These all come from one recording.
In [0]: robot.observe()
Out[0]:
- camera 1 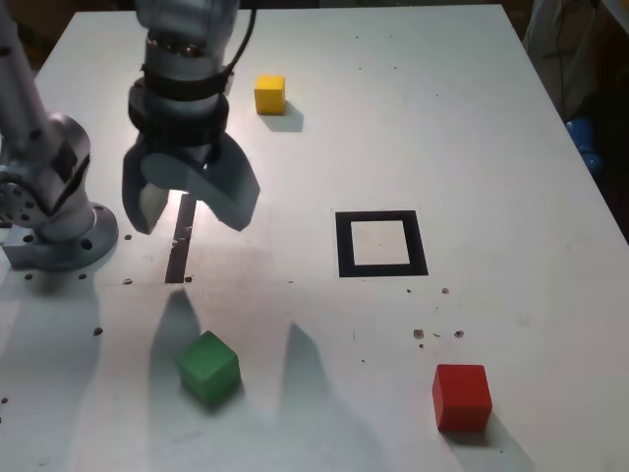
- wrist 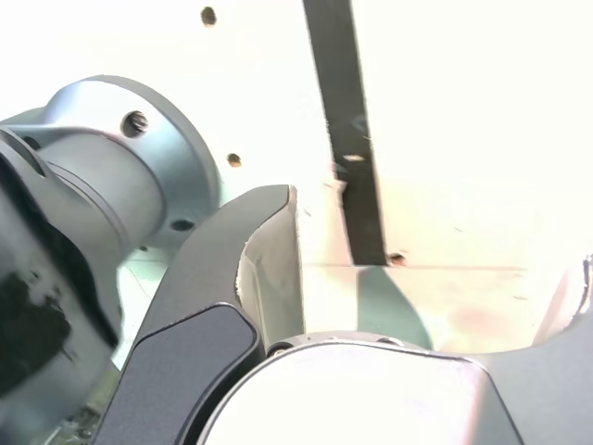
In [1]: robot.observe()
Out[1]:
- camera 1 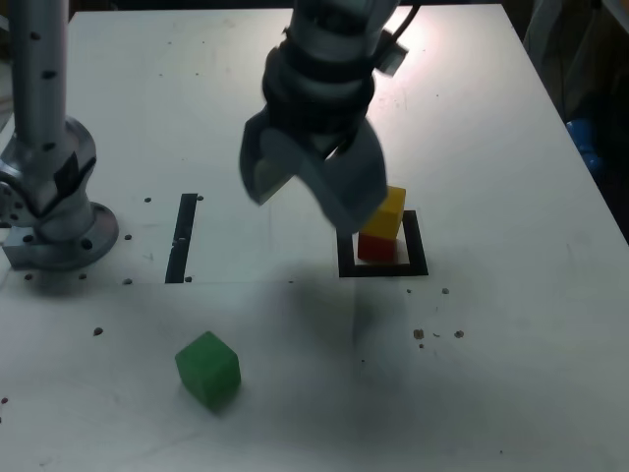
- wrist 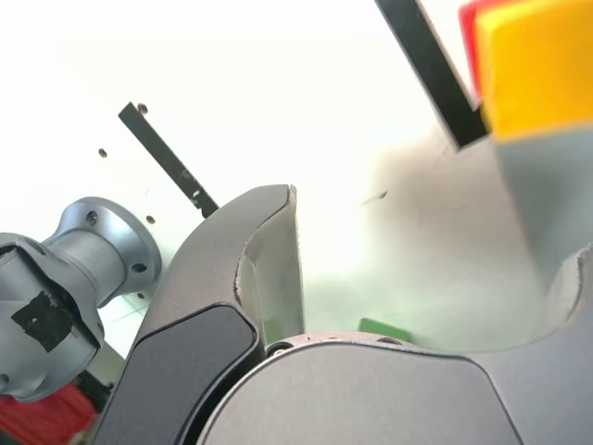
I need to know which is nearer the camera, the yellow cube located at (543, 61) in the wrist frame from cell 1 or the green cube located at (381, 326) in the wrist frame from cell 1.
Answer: yellow cube
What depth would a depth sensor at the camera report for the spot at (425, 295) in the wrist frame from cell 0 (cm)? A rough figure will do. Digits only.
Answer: 21
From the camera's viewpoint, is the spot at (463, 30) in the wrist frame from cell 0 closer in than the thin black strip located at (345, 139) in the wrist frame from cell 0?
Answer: Yes.
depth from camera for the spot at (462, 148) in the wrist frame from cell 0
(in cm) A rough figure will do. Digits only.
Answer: 16
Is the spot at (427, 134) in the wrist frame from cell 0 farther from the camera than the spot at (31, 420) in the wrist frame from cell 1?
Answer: No.
